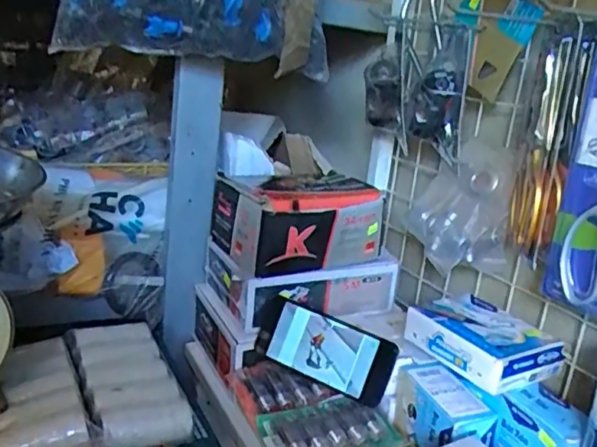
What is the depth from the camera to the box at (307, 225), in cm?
78.6
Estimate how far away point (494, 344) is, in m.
0.66
